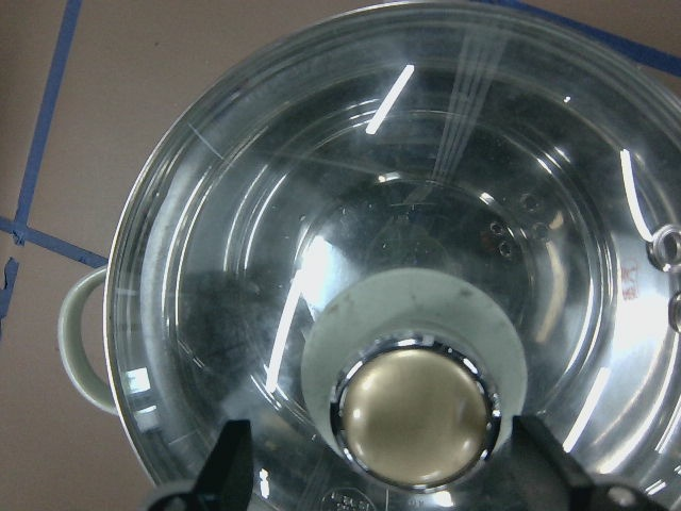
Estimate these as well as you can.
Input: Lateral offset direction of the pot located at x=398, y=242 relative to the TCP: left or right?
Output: I'm going with right.
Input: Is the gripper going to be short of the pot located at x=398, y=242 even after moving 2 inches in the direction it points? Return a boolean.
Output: true
